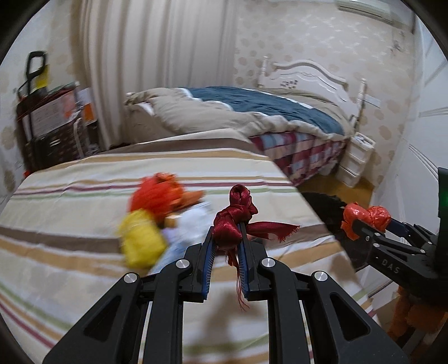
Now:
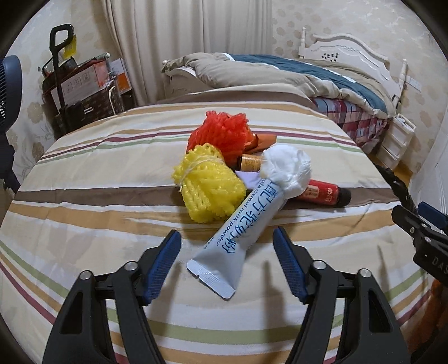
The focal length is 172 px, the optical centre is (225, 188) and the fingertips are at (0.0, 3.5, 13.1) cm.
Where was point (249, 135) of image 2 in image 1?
[178, 195]
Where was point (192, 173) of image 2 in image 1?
[129, 233]
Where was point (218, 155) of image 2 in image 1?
[148, 218]
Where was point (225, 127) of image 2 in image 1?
[153, 194]
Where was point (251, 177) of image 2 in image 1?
[174, 234]
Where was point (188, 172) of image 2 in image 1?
[127, 232]
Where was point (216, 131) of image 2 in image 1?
[148, 197]
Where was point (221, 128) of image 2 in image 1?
[149, 195]
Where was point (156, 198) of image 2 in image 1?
[108, 248]
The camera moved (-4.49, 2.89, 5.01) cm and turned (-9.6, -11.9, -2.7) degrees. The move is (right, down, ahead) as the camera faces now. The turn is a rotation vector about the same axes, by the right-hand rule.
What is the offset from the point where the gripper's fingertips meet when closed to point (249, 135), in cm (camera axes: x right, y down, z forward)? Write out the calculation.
In image 1: (178, 195)
Lens distortion: too large to triangulate
Depth ≈ 19.0 cm
Right of the camera ≈ 2.8 cm
Down from the camera ≈ -6.0 cm
Offset = (right, down, depth) - fingertips = (2.8, -6.0, 19.0) - (0.0, 3.5, 13.1) = (2.8, -9.5, 5.9) cm
Would closing now pinch that exact spot? no
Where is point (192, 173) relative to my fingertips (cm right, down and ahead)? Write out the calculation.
In image 1: (129, 233)
Lens distortion: too large to triangulate
Depth ≈ 14.1 cm
Right of the camera = (x - centre x) · depth / focal length = (192 - 225) · 14.1 / 172 = -2.7 cm
Down from the camera = (y - centre y) · depth / focal length = (173 - 188) · 14.1 / 172 = -1.2 cm
Offset = (right, down, depth) - fingertips = (-2.7, -1.2, 14.1) - (0.0, 3.5, 13.1) = (-2.7, -4.7, 1.0) cm
Would closing now pinch that exact spot? no
